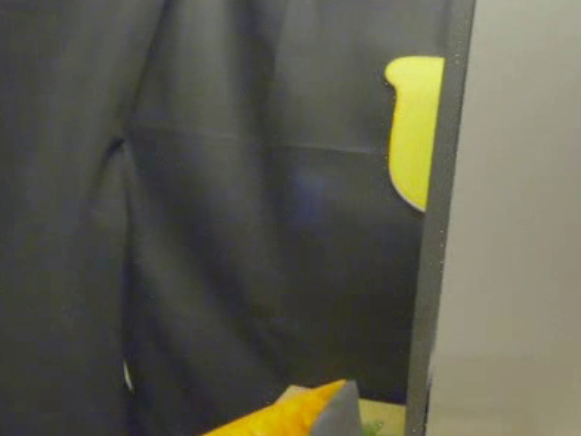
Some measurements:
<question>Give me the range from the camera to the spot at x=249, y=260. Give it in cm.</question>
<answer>96.5 cm</answer>
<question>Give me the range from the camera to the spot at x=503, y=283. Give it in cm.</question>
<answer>28.7 cm</answer>
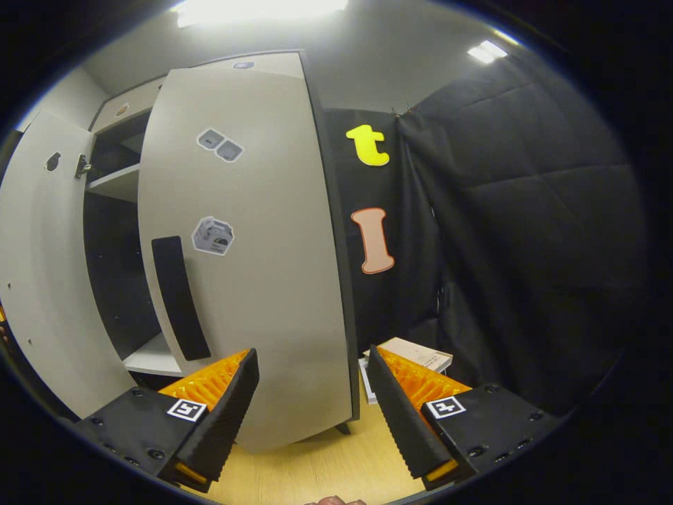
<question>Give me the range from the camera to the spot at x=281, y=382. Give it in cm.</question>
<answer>27.6 cm</answer>
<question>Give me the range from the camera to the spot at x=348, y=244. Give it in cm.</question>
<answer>87.9 cm</answer>
